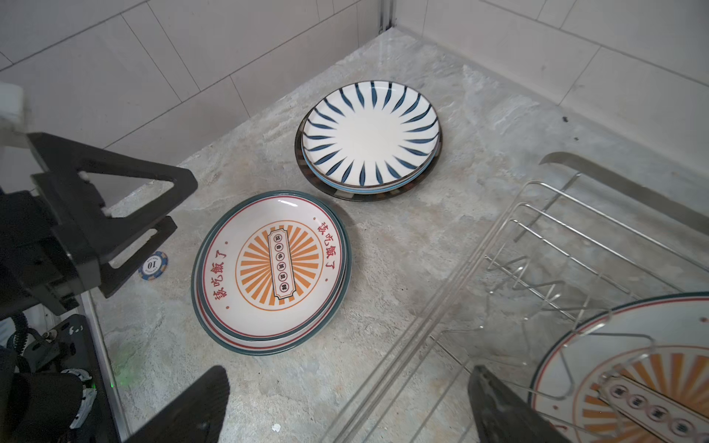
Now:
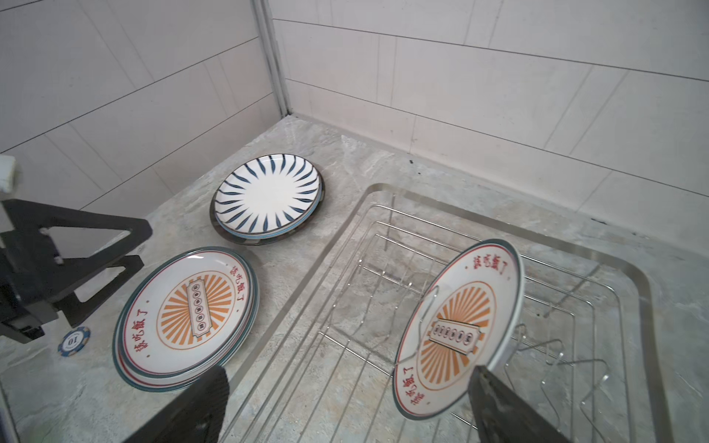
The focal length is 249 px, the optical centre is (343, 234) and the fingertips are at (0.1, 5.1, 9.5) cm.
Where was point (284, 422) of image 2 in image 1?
[371, 424]
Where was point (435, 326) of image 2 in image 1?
[614, 384]
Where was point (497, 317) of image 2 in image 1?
out of view
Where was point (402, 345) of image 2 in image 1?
[539, 381]
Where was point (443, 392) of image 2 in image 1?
out of view
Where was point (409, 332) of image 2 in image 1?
[550, 367]
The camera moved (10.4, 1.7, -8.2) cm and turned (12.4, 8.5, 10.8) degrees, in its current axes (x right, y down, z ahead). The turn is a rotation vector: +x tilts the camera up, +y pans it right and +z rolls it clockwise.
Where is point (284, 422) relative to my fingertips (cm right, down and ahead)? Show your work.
Same point in image 1: (371, 424)
Lens distortion: small
Without the rotation = (371, 424) rotated by (-12.4, -8.5, -10.8) degrees = (384, 515)
Parallax in x = 384 - 284 = 100 px
Pixels from centre = 384 - 343 = 41 px
Depth = (focal length · move right - pixels from centre · move ahead) / parallax = (249 · 10.4 - 41 · (-8.2)) / 100 = (2589.6 - (-336.2)) / 100 = 2925.8 / 100 = 29.3 cm
Right of the camera ≈ -7.0 cm
Down from the camera ≈ 20.5 cm
From the fingertips = (right, down, depth) - fingertips = (-7.0, 20.5, 29.3) - (0.1, 5.1, 9.5) = (-7.1, 15.4, 19.8) cm
Would closing now pinch that exact spot? no
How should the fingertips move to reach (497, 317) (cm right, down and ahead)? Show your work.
Same point in image 1: out of view, so can't triangulate
Depth ≈ 19.1 cm
Right of the camera ≈ 11.9 cm
Down from the camera ≈ 5.9 cm
From the fingertips = (right, down, depth) - fingertips = (11.9, 5.9, 19.1) - (0.1, 5.1, 9.5) = (11.8, 0.8, 9.6) cm
Would closing now pinch that exact spot? no
